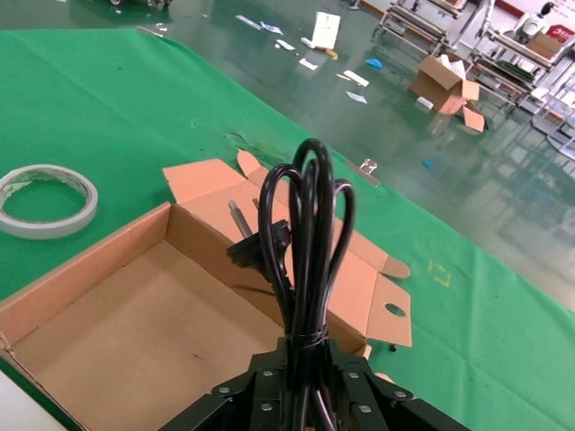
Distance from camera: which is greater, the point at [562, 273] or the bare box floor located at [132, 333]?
point at [562, 273]
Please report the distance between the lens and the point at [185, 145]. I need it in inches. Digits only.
20.7
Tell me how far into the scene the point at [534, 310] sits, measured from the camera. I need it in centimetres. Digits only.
58.5
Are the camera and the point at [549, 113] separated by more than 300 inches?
Nope
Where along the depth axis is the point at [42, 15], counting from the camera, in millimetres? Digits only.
2072
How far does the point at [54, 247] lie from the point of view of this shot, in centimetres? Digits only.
33.6
